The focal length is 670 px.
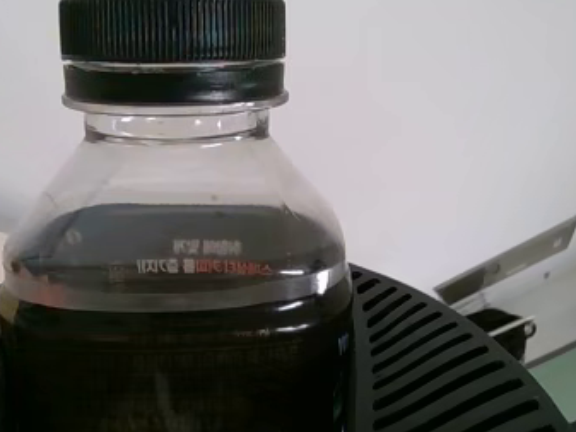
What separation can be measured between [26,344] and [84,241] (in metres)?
0.018

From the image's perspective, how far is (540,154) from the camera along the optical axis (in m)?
1.460

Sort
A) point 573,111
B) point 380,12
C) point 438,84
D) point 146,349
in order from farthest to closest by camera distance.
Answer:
point 573,111, point 438,84, point 380,12, point 146,349

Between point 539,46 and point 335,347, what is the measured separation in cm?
106.5

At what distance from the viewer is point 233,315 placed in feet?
0.311

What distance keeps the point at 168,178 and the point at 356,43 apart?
794 mm

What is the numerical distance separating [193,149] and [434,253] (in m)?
1.668

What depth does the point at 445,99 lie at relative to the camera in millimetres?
1080

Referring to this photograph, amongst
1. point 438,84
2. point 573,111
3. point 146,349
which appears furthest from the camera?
point 573,111

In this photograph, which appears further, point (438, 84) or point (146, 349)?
point (438, 84)

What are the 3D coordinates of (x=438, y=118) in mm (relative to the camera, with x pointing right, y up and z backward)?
(242, 157, -1118)

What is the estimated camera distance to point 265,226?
4.00 inches

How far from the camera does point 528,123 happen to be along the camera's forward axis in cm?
129.7

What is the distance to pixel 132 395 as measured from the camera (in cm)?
9.4

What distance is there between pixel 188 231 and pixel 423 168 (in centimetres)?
119.5

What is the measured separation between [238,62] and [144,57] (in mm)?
14

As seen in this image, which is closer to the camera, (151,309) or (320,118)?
(151,309)

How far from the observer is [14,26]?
24.73 inches

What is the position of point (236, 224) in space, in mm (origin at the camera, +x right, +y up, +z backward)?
(-8, -1, -100)

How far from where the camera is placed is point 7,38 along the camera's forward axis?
635 millimetres

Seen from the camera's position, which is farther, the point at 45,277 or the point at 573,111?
the point at 573,111

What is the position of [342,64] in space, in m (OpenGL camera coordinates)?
(0.069, 0.196, -0.887)

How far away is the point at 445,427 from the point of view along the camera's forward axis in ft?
0.283
